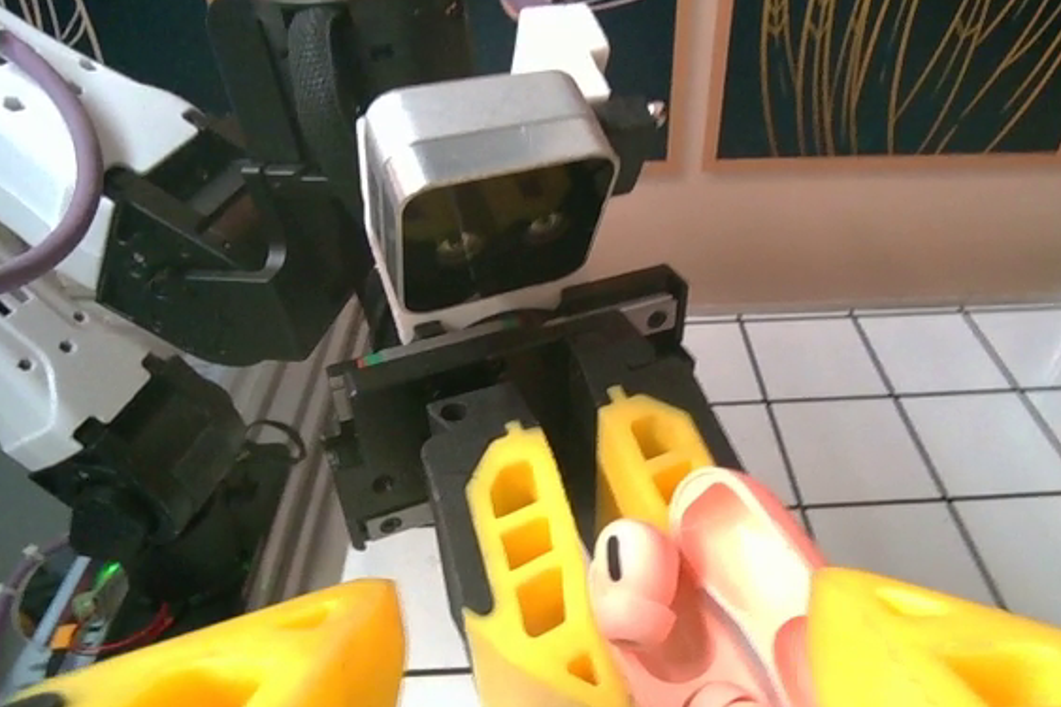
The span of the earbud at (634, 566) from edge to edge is 0.015 m.
